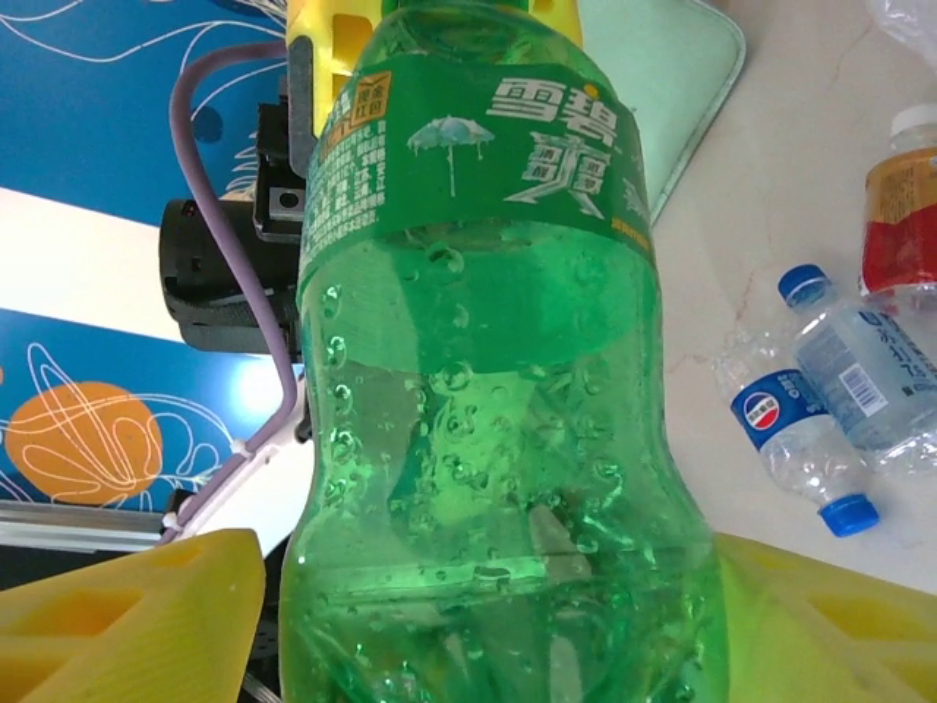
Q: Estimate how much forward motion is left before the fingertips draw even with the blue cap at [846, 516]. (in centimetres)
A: 21.7
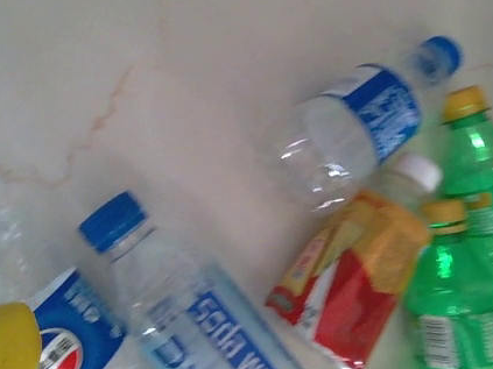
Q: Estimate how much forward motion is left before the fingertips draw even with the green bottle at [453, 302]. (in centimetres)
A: 13.3
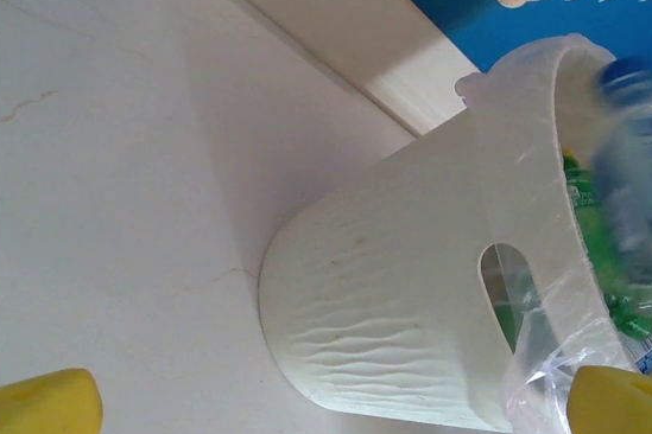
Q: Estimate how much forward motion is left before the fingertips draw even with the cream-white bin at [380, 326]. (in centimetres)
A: 18.2
